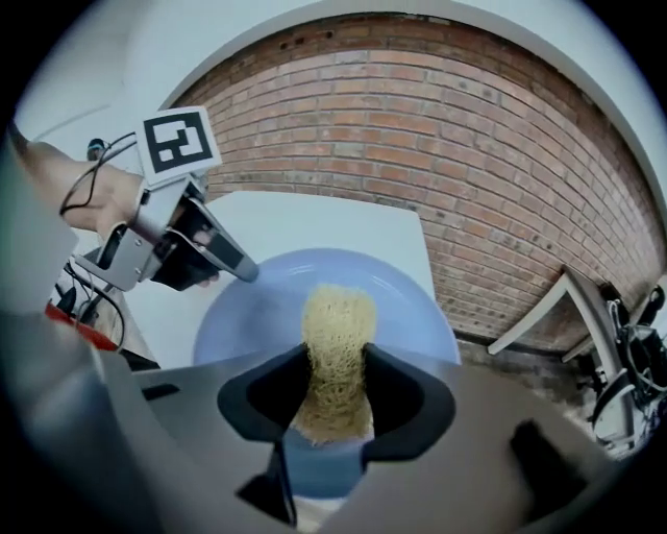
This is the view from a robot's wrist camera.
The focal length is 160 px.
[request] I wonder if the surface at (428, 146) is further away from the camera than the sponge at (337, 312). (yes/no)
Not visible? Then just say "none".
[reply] yes
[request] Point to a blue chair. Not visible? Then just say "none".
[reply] none
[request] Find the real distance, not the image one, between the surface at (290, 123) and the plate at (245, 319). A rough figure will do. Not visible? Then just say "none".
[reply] 74 centimetres
